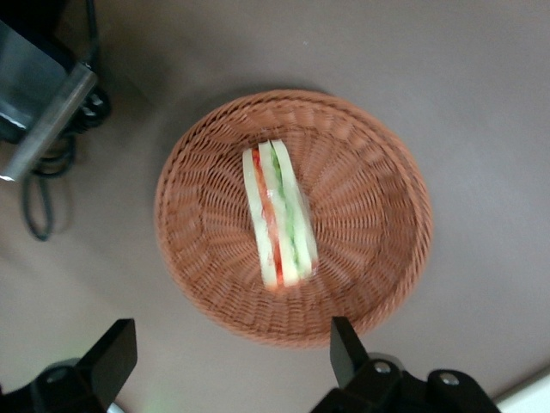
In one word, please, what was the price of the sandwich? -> Unknown
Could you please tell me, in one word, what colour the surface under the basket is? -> Grey
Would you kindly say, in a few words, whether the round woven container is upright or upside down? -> Upright, with its open side up
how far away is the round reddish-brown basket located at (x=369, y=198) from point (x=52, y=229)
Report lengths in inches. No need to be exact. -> Around 17 in.
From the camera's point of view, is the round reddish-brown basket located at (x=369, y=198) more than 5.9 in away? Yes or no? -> Yes.
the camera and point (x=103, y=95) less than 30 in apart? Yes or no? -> Yes.
